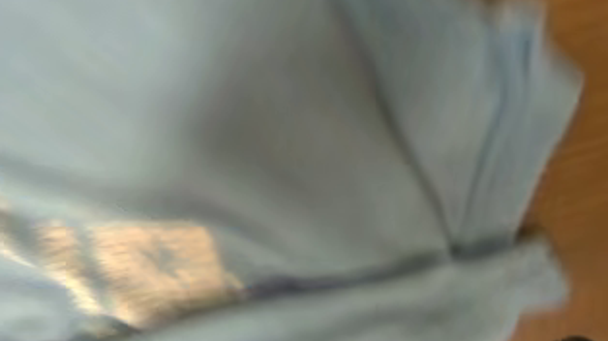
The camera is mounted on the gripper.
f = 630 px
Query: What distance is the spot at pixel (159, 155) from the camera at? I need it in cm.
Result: The spot at pixel (159, 155) sits about 24.4 centimeters away.
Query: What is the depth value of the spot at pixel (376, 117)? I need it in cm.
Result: 23.9 centimeters, roughly.
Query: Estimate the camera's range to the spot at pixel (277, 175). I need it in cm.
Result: 24.7 centimeters, roughly.
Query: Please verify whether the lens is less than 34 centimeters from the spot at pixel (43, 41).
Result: yes
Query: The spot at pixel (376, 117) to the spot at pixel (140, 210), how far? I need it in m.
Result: They're about 0.101 meters apart.
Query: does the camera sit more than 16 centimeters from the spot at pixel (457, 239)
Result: yes
